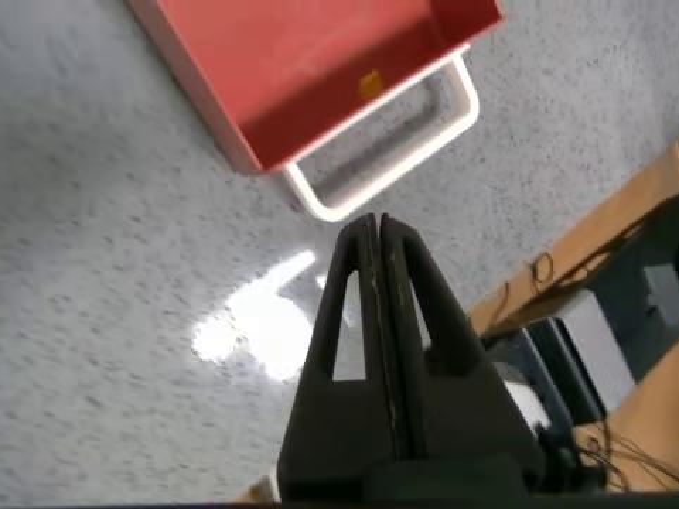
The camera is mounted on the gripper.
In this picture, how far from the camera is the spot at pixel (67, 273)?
26.5 centimeters
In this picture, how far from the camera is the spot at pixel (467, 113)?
32.4 centimeters
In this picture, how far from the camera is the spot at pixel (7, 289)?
25.3 centimeters
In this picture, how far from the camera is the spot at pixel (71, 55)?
25.4 centimeters
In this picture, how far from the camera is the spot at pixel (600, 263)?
51.3 centimeters
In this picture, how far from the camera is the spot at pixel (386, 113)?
33.8 centimeters
